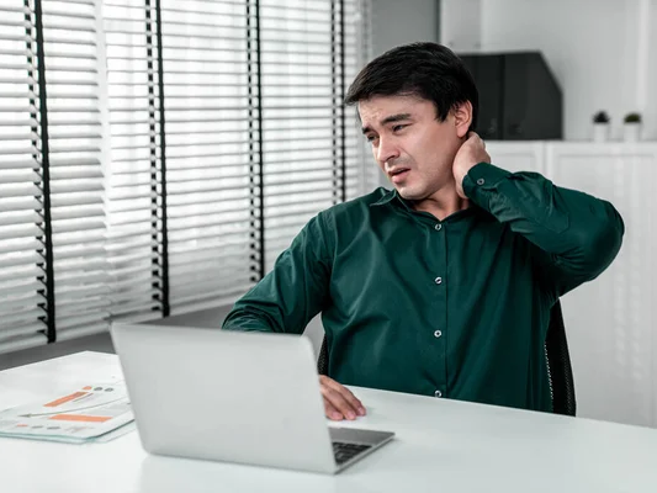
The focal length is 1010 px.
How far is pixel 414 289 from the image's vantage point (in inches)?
90.0

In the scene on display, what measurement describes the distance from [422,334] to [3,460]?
97 centimetres

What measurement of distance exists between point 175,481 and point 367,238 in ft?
3.22

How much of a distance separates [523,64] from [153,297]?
181 cm

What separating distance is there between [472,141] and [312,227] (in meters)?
0.43

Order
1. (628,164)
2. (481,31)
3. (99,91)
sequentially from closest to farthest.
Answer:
(99,91) → (628,164) → (481,31)

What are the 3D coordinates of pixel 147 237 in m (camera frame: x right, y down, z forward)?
(-0.63, -0.03, 3.52)

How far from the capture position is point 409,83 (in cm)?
227

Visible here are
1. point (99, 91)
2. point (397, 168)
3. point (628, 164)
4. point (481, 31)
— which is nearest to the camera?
point (397, 168)

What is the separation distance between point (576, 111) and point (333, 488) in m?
3.29

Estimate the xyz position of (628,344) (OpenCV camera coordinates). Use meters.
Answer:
(1.17, 0.38, 3.95)

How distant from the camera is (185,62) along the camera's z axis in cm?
363

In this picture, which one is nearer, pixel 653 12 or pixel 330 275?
pixel 330 275

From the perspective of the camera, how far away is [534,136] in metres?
4.27

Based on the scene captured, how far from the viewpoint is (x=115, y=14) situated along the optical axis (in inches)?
131

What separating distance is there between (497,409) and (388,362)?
0.44 meters

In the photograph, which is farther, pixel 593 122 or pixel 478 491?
pixel 593 122

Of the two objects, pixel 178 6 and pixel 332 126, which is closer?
pixel 178 6

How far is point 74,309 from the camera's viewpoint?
10.5 feet

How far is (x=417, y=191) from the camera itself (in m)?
2.28

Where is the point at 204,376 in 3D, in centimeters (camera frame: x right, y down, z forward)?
(-19, 20, 152)

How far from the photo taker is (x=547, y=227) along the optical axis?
2.11 metres

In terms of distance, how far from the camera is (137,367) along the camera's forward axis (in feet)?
5.21
